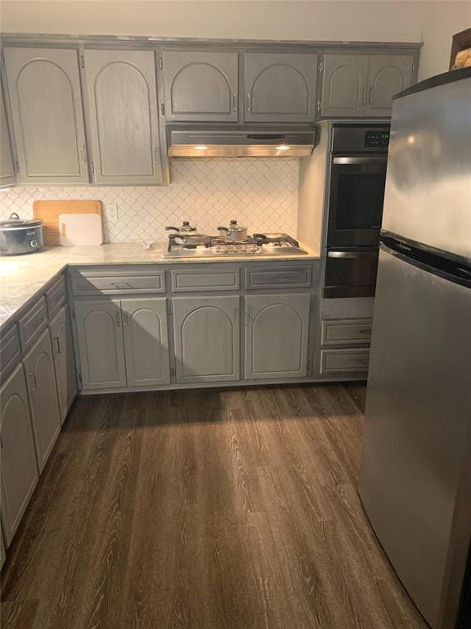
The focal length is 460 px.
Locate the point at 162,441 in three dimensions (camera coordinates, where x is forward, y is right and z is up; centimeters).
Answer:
(263, -42, -73)

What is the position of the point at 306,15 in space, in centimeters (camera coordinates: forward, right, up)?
(313, 48, 203)

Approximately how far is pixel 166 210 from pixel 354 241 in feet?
4.53

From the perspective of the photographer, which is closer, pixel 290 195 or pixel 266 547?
pixel 266 547

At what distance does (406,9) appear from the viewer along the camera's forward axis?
3.14 meters

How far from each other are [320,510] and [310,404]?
995 millimetres

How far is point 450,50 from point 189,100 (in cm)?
160

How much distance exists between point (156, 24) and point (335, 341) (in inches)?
95.7

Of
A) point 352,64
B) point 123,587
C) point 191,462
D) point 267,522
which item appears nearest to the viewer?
point 123,587

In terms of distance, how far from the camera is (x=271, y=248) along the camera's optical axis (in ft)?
10.1

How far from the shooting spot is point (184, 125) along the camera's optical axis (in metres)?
2.96

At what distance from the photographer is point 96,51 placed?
2.80 meters

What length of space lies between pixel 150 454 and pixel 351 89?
258 centimetres

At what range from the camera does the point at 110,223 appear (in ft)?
11.1

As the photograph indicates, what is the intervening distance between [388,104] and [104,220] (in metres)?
2.12

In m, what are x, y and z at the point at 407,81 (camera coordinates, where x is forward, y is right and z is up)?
(3.05, 1.14, 1.54)

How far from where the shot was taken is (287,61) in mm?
2916

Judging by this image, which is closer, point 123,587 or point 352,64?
point 123,587

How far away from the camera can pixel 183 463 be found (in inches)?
95.7

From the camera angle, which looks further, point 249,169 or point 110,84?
point 249,169

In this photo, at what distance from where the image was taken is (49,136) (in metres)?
2.92

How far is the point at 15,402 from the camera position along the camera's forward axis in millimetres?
1870

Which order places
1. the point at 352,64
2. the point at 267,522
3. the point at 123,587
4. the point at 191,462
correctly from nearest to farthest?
the point at 123,587, the point at 267,522, the point at 191,462, the point at 352,64
